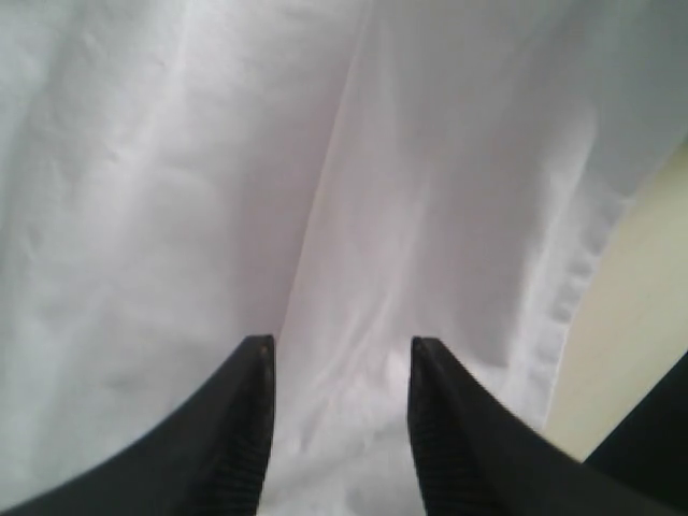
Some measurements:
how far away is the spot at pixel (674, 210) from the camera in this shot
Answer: around 24.2 centimeters
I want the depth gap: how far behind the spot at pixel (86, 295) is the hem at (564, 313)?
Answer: around 4.1 centimeters
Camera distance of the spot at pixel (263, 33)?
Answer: around 19.8 centimeters
